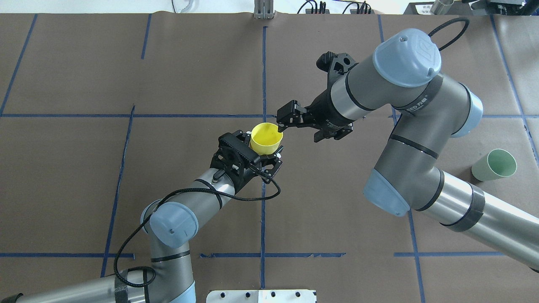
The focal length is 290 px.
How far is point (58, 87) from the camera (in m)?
0.930
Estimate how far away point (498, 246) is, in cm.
45.1
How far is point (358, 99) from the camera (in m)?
0.445
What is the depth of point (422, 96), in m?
0.422
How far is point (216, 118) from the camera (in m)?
0.894
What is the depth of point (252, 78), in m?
0.945
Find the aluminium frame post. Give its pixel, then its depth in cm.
(263, 9), 99.2 cm
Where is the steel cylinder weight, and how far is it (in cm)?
(439, 7), 107.6 cm
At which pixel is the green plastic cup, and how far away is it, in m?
(497, 163), 0.811 m
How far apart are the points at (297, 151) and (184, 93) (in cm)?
40.0
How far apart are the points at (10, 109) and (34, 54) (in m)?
0.210
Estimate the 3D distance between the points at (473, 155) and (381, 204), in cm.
58.8
